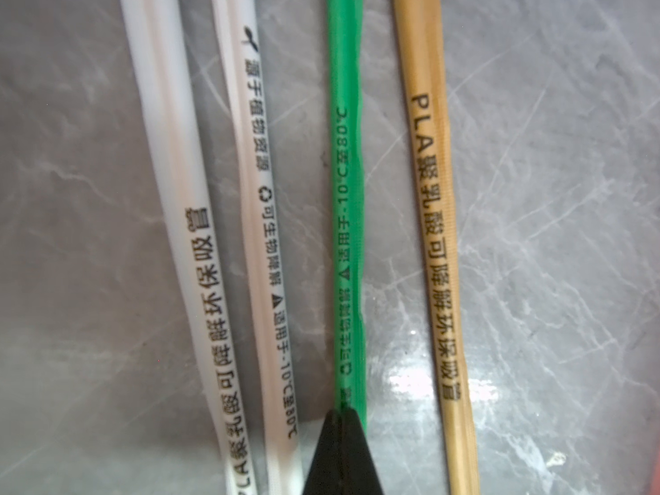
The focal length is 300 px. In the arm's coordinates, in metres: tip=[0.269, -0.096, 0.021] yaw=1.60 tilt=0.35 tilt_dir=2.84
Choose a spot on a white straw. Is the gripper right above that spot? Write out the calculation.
White straw: pixel (152, 17)
Spot straight below the gripper: (343, 411)
Offset right in the image ≈ -0.048 m
Offset up in the image ≈ 0.108 m
Image right, in the arm's axes = (cos(yaw), sin(yaw)) = (cos(1.60), sin(1.60)) = (-0.029, 1.000)
Image up, in the arm's axes = (-sin(yaw), cos(yaw)) = (-1.000, -0.029)
Move = offset right × image right + offset up × image up = -0.048 × (-0.029, 1.000) + 0.108 × (-1.000, -0.029) = (-0.107, -0.051) m
Target = tip + move = (0.269, -0.096) + (-0.107, -0.051) = (0.162, -0.147) m
Distance to move = √((-0.107)² + (-0.051)²) = 0.119 m
Lined up (within 0.02 m)? 0.119 ≥ 0.02, so no
